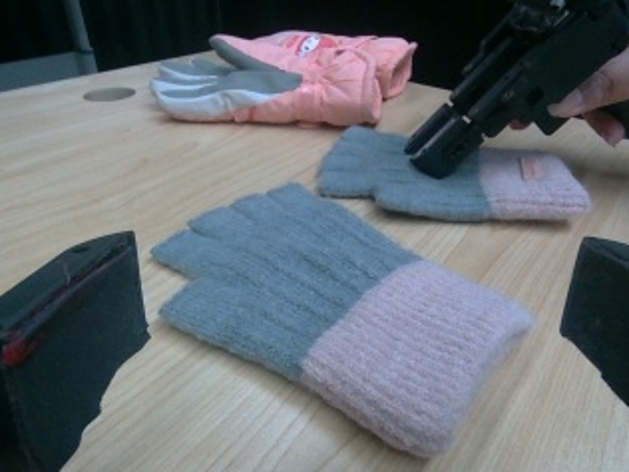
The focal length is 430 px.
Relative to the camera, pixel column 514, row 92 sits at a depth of 23.1 cm.
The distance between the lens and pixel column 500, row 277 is 20.7 cm.
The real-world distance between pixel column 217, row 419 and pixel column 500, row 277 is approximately 14.3 cm.
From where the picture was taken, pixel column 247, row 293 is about 18.0 cm away.
